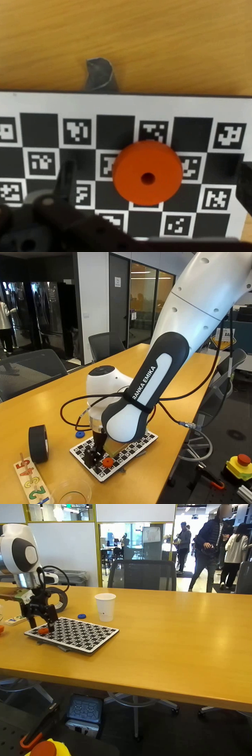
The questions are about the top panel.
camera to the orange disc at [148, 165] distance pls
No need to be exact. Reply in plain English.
Roughly 0.16m.

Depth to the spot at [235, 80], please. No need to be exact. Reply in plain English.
0.17m, roughly.

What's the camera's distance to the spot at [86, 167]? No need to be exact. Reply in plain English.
It's 0.17m away.

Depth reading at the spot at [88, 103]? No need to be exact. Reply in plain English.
Close to 0.15m.

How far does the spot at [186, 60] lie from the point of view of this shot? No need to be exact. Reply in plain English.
It's about 0.17m away.

